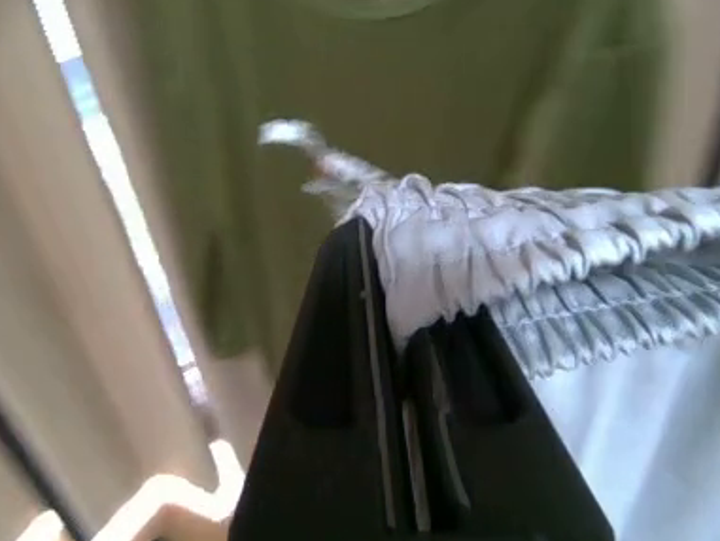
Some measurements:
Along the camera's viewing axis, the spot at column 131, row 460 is 0.905 meters out.
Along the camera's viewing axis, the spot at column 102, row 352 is 0.773 meters out.
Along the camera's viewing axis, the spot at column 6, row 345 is 0.722 meters out.
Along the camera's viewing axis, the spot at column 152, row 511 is 0.985 meters out.
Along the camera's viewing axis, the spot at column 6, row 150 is 0.589 meters out.
